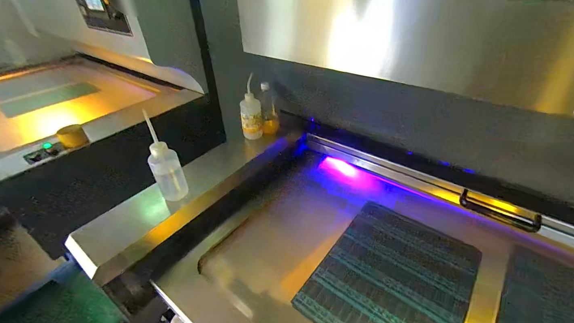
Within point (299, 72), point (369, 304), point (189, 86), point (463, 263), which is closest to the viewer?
point (369, 304)

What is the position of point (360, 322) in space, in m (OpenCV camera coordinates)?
(0.173, 0.382, 0.652)

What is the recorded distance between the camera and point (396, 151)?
1.146 meters

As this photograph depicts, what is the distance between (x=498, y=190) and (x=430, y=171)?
0.224 meters

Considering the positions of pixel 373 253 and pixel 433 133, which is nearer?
pixel 373 253

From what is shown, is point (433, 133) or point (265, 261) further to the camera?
point (433, 133)

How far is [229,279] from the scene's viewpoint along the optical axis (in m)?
0.822

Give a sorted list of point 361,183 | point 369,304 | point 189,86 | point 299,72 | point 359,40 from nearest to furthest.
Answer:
point 369,304
point 299,72
point 361,183
point 189,86
point 359,40

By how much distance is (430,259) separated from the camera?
795 mm

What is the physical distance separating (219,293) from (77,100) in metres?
1.491

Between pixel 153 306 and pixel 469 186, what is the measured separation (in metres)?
1.153

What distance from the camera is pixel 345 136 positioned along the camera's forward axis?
1183 mm

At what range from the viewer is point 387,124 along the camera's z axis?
1127 mm

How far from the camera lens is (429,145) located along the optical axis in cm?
108.1

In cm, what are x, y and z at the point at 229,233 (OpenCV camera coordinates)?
(-18.1, 22.4, 86.2)

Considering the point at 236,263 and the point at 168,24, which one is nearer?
the point at 236,263

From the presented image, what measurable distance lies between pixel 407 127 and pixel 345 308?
0.738m

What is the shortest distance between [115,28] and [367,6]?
189.8 cm

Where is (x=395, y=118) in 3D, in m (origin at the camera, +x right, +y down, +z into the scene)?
(0.437, -0.173, 1.112)

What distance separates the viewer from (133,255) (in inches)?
28.74

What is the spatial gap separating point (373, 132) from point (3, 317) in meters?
1.863

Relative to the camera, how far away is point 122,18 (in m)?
1.249

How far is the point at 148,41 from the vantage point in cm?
120.6
